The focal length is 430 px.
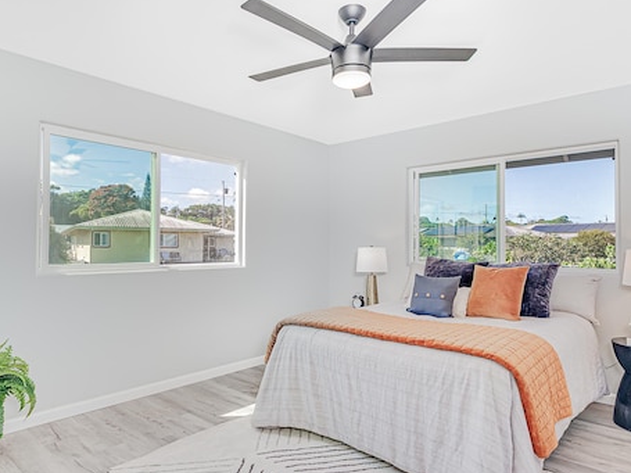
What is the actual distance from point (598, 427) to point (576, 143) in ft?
6.98

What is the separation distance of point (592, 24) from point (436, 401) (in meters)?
2.22

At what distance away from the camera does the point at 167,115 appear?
11.6ft

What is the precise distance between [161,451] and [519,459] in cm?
184

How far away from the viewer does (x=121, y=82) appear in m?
3.17

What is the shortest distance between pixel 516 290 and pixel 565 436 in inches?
37.2

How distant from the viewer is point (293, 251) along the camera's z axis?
4.67 m

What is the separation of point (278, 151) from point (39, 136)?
7.44 ft

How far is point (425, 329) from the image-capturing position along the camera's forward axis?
2529 millimetres

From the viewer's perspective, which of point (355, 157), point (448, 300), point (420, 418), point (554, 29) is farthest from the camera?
point (355, 157)

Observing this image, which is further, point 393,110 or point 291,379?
point 393,110

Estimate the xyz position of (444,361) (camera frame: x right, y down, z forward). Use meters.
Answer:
(0.62, 0.61, 2.12)

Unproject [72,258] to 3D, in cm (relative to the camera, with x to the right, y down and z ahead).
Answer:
(-177, 16, 301)

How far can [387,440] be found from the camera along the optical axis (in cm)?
224

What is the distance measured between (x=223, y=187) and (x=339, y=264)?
1.69 metres

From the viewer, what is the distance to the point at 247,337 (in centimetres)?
415

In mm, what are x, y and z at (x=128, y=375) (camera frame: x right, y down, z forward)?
(-1449, 1071, 3189)

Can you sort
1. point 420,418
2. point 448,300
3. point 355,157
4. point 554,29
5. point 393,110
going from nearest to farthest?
point 420,418 < point 554,29 < point 448,300 < point 393,110 < point 355,157

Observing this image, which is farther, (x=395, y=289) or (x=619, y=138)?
(x=395, y=289)

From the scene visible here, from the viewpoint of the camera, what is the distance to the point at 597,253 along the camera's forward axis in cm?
361

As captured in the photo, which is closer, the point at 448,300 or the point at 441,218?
the point at 448,300

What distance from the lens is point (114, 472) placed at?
214cm

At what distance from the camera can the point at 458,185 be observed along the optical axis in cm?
438
